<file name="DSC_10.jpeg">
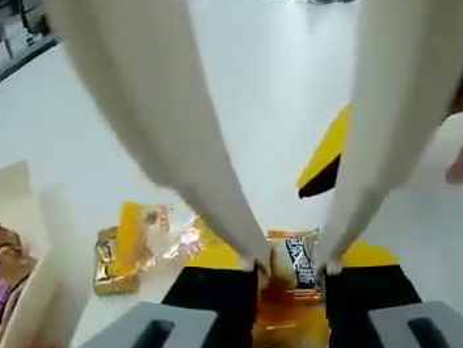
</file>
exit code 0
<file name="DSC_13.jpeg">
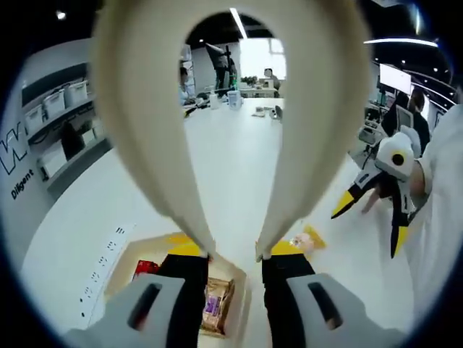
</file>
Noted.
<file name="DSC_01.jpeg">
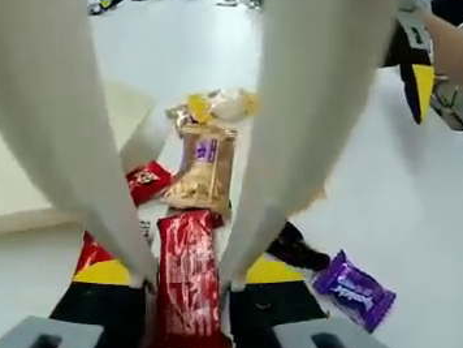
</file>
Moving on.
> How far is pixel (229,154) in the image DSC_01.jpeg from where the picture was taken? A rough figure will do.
196 mm
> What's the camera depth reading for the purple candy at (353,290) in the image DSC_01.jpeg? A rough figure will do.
116 mm
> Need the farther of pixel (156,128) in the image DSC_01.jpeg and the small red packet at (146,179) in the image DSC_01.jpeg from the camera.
Pixel (156,128) in the image DSC_01.jpeg
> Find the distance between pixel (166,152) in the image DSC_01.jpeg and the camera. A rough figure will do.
208 mm
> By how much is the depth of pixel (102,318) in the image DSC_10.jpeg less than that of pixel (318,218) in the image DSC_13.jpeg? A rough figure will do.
119 mm
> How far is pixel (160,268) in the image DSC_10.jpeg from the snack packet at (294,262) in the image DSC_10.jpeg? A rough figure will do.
71 mm
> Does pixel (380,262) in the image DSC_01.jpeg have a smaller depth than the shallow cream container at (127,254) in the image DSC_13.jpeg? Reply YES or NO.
YES
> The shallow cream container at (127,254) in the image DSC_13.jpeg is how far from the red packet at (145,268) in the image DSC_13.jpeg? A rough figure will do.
39 mm
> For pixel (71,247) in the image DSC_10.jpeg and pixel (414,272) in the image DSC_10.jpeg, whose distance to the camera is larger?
Pixel (71,247) in the image DSC_10.jpeg
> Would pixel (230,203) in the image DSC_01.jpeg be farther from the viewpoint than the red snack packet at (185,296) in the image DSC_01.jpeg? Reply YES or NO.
YES
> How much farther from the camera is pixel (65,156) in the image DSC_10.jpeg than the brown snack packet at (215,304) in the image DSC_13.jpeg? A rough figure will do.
116 mm
